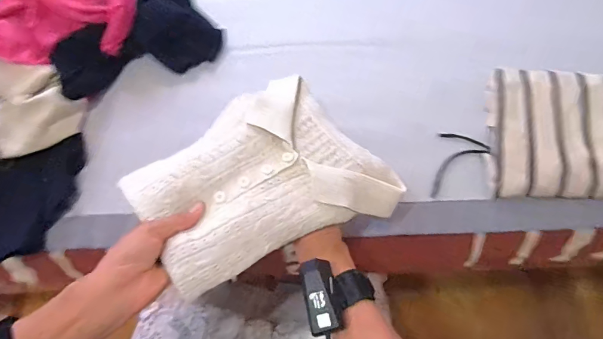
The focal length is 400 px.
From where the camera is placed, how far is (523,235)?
601 millimetres

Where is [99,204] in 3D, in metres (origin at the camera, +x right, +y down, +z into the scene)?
(-0.305, 0.053, 0.607)

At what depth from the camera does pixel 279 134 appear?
0.496m

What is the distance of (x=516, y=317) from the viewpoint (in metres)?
1.050

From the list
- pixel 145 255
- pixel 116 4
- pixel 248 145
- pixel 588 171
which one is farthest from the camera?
pixel 116 4

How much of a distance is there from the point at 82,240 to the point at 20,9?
37.6cm

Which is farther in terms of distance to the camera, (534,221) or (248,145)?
(534,221)

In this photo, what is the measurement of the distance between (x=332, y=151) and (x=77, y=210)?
1.269 ft

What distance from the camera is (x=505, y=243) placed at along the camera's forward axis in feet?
2.009

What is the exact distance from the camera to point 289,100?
1.733ft

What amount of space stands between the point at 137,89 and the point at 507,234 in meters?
0.630

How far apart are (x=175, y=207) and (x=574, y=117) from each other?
57.7 cm

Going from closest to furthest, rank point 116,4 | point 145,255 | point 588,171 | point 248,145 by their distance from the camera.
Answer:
point 145,255 → point 248,145 → point 588,171 → point 116,4

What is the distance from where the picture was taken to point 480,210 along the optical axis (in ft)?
1.913

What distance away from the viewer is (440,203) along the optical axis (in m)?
0.587

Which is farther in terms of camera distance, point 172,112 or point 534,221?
point 172,112

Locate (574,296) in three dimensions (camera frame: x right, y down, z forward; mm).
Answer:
(664, 309, 980)

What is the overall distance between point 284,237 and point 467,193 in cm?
30.3

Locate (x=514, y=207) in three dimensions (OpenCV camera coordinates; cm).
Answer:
(30.7, 5.5, 57.9)

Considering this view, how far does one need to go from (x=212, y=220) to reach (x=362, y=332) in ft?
0.622

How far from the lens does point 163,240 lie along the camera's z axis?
40.7cm

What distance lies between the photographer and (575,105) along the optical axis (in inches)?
23.80

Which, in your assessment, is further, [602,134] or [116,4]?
[116,4]
